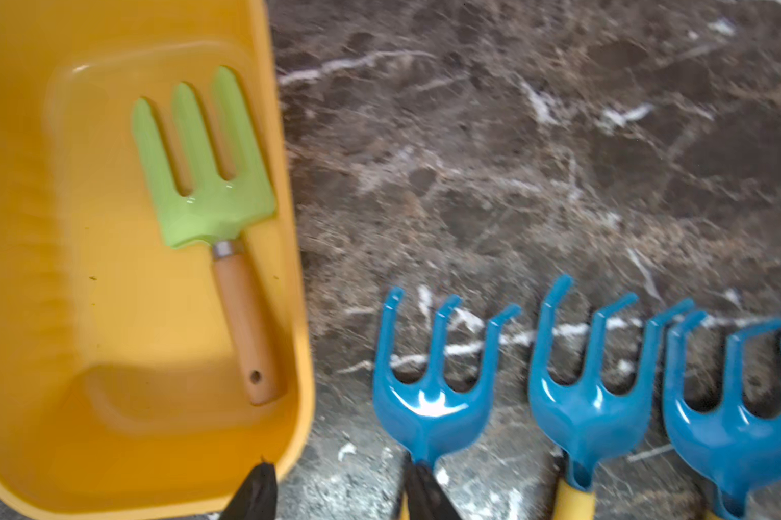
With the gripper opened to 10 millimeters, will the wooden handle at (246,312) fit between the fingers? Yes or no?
No
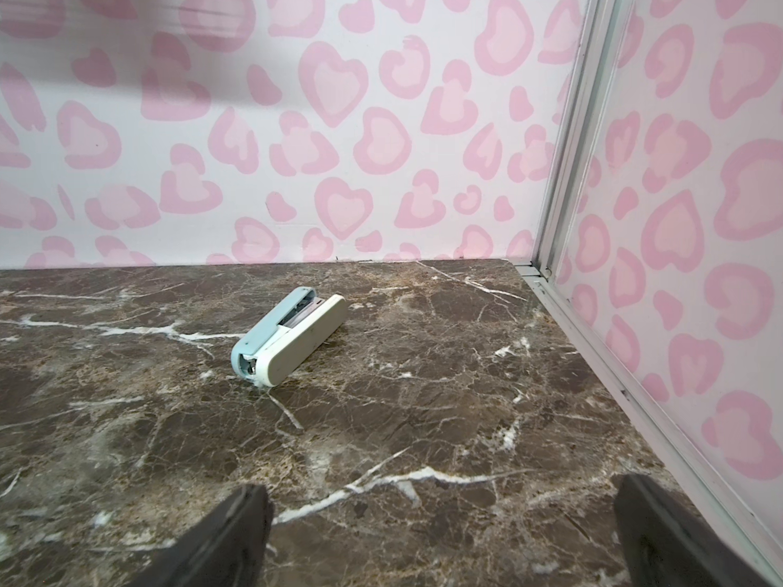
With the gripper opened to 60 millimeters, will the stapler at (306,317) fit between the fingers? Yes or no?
Yes
